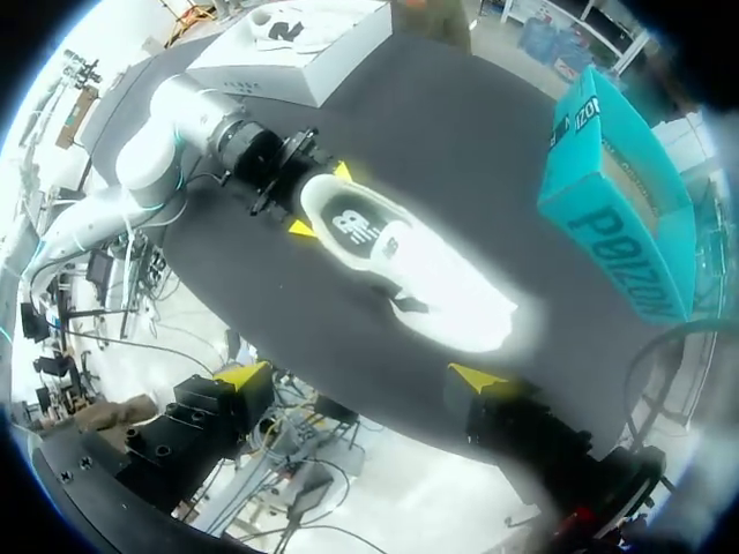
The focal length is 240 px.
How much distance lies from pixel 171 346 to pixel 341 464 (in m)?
1.356

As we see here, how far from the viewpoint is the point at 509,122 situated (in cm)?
29.7

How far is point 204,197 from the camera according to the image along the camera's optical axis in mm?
367

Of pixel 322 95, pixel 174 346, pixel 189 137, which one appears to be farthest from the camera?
pixel 174 346

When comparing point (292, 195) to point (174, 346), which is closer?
point (292, 195)

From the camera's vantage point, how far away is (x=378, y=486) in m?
1.075

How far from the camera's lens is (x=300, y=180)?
0.339 m

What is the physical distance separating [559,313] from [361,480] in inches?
56.08

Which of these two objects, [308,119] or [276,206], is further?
[308,119]

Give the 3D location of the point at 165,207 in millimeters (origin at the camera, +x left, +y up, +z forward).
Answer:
(321, 120, 291)

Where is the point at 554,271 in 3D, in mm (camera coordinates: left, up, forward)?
(-298, 13, 289)

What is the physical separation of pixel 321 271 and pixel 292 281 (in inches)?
1.79

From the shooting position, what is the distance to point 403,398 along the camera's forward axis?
319mm

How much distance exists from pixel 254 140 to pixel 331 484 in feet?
3.758

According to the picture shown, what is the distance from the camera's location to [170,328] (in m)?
1.265

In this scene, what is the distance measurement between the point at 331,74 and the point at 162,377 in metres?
2.090

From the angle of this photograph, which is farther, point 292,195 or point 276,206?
point 292,195

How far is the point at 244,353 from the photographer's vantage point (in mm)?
1047

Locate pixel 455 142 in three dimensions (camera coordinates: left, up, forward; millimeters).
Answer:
(-144, 210, 311)

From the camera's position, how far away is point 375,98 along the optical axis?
327mm

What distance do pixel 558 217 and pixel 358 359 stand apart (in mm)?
365

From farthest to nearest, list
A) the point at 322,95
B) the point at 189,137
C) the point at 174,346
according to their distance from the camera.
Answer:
the point at 174,346
the point at 322,95
the point at 189,137

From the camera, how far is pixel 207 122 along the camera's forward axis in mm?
224
